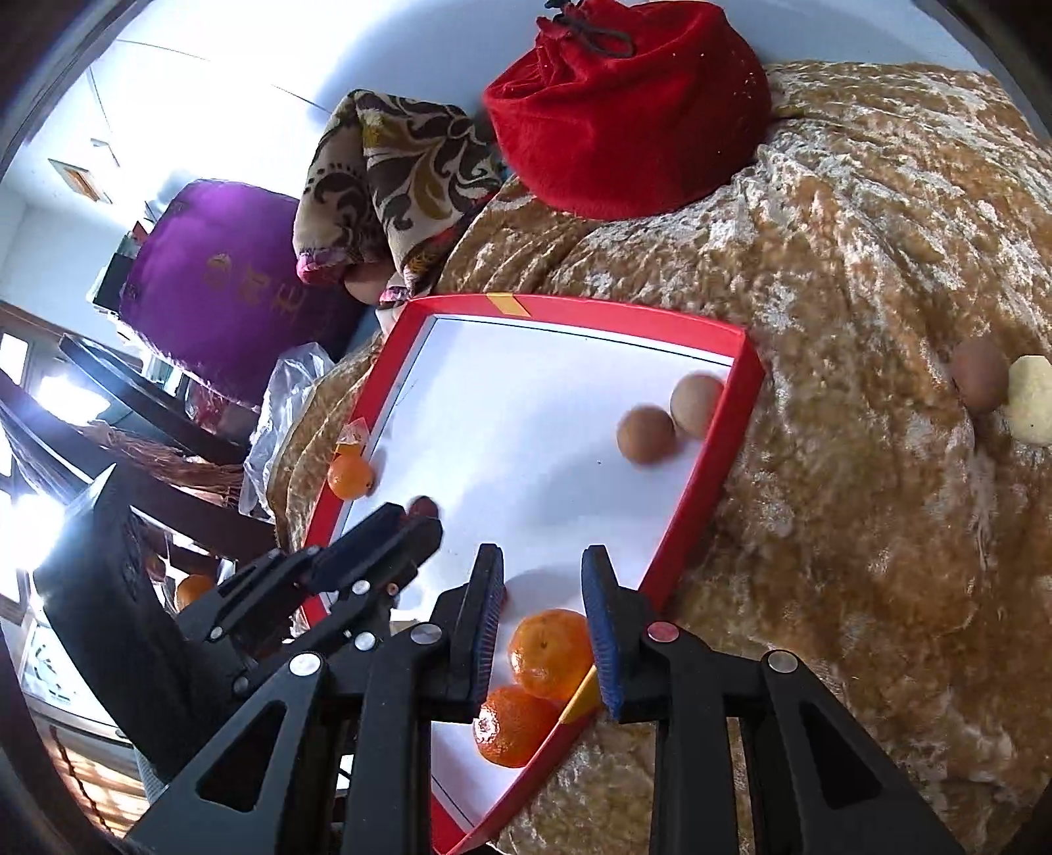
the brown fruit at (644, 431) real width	2.1 cm
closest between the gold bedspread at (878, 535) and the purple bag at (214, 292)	the gold bedspread
